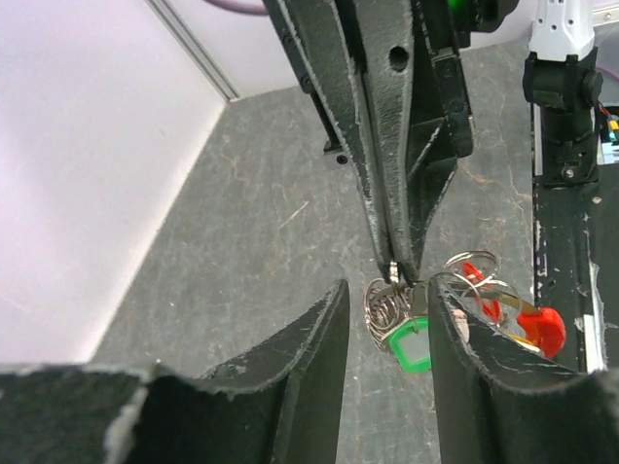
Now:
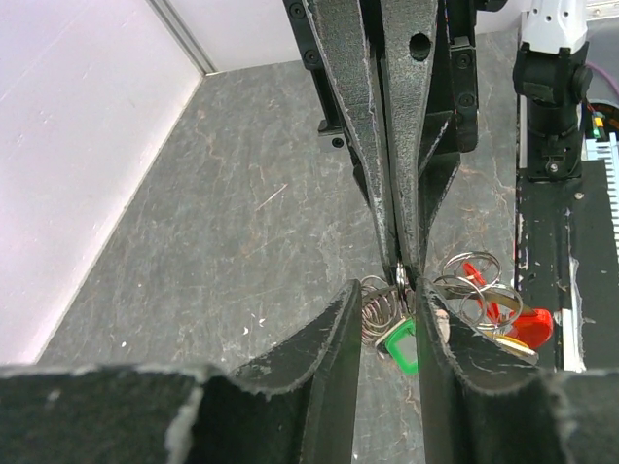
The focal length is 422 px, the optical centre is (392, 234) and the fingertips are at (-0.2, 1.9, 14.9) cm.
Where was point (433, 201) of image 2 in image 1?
[430, 204]
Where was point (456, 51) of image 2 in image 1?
[440, 60]
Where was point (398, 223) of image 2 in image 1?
[389, 223]
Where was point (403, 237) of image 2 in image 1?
[394, 236]
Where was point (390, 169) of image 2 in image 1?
[379, 173]
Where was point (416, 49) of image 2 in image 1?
[396, 61]
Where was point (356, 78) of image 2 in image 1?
[343, 93]
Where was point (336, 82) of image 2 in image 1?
[326, 99]
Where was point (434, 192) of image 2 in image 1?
[431, 195]
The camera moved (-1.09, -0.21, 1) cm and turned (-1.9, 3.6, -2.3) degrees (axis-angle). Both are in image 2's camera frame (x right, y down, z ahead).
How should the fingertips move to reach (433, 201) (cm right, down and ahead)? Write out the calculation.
Match in image 1: (430, 204)
Lens distortion: small
Without the rotation = (430, 204) rotated by (1.9, -3.6, 2.3) degrees = (405, 191)
Parallax in x = 405 - 433 = -28 px
Pixels from centre = 405 - 392 = 13 px
Depth = (focal length · move right - pixels from centre · move ahead) / parallax = (422 · (-1.09) - 13 · 1) / (-28) = (-459.98 - 13) / (-28) = -472.98 / (-28) = 16.9 cm
Right of the camera = (x - centre x) · depth / focal length = (433 - 392) · 16.9 / 422 = 1.6 cm
Down from the camera = (y - centre y) · depth / focal length = (201 - 234) · 16.9 / 422 = -1.3 cm
From the fingertips = (right, down, depth) - fingertips = (1.6, -1.3, 16.9) - (-0.2, 1.9, 14.9) = (1.8, -3.2, 2.0) cm
Between the fingers? no
